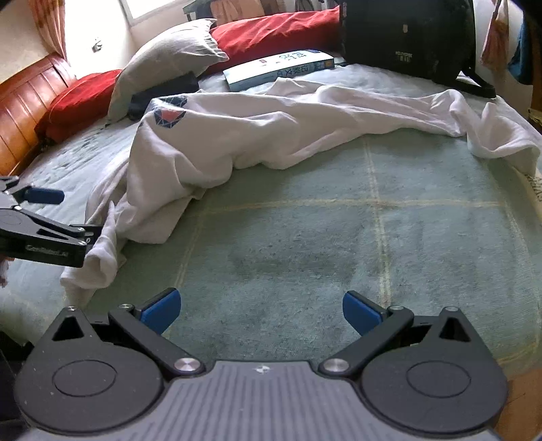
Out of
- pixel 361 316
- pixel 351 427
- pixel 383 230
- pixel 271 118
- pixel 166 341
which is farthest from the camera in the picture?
pixel 271 118

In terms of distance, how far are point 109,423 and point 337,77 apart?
0.563 meters

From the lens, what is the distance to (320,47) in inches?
24.07

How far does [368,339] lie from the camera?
0.218ft

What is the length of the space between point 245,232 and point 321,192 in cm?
7.7

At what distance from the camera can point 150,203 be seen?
199 millimetres

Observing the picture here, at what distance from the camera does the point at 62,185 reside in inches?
16.82

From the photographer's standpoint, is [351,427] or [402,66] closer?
[351,427]

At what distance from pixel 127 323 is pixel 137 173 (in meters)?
0.160

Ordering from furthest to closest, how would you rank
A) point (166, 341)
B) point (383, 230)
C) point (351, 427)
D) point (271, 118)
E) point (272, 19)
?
point (272, 19) > point (271, 118) > point (383, 230) > point (166, 341) > point (351, 427)

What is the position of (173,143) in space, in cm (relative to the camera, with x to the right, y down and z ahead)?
(-8.1, -8.2, 21.0)

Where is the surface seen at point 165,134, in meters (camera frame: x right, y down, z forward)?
(-0.088, -0.089, 0.205)

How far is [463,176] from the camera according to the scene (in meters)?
0.197

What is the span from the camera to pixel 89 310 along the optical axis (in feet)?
0.646

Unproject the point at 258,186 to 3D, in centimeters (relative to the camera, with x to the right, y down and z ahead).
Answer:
(-0.3, -4.5, 24.4)

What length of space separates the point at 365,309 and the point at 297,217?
0.118 meters

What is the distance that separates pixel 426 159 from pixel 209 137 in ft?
0.753

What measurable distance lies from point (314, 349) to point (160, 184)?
17.4cm

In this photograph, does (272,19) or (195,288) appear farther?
(272,19)

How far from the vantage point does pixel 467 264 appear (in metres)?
0.146

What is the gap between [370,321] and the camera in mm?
97

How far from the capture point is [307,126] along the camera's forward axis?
26.0 cm

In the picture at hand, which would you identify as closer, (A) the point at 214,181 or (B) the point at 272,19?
(A) the point at 214,181
